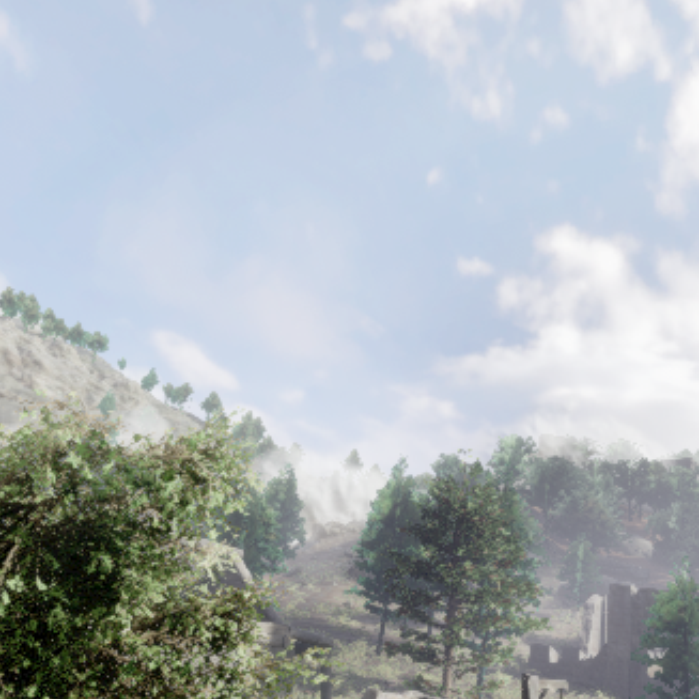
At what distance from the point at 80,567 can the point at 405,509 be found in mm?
40119

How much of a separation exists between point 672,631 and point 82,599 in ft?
92.9

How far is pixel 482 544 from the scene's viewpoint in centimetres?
2483

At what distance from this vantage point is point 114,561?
5.42 m

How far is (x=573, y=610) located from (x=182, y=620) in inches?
2732

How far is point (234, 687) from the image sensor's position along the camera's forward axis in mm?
6686

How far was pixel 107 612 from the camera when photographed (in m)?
5.08

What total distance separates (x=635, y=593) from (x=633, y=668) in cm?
420

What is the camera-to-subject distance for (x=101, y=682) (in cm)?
574

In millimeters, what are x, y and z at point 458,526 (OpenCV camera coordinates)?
(4332, 7313, 26517)

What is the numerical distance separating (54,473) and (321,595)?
62710mm

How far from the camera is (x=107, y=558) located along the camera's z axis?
17.7 ft

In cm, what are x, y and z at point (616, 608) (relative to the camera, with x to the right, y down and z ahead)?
(1560, 1548, 3846)

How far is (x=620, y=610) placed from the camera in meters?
38.3

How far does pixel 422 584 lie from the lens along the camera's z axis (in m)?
46.1

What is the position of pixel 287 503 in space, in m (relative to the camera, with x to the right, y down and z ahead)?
(-6.14, 16.06, 67.18)

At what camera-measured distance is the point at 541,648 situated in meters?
40.2
